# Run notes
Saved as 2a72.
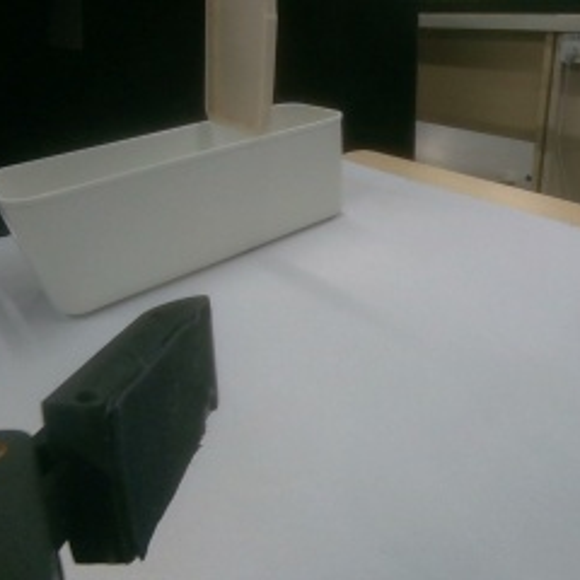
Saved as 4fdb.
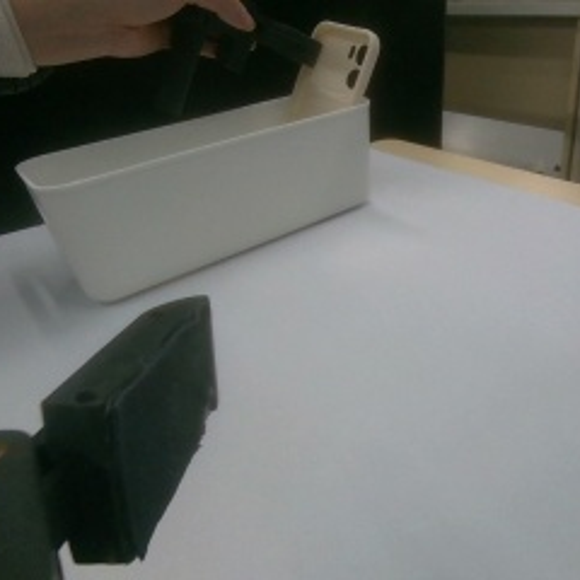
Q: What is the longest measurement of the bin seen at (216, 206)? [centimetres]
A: 25.8
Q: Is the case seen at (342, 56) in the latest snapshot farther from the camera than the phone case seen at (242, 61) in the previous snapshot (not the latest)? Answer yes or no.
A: yes
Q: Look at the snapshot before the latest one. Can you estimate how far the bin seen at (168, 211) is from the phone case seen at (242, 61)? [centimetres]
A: 13.6
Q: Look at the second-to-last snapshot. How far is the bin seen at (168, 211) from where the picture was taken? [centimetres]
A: 38.8
